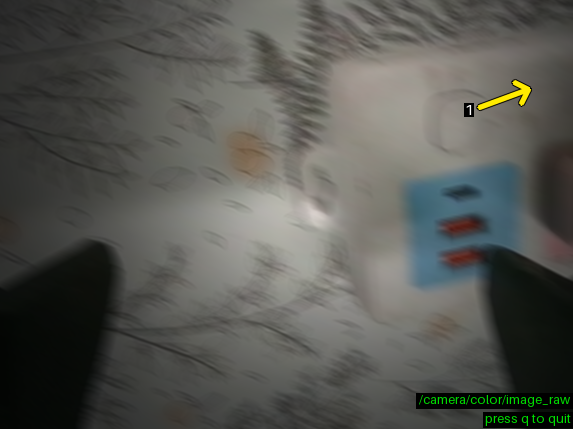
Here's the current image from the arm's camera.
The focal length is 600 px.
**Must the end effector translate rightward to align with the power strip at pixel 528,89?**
yes

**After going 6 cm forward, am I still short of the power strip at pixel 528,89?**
no

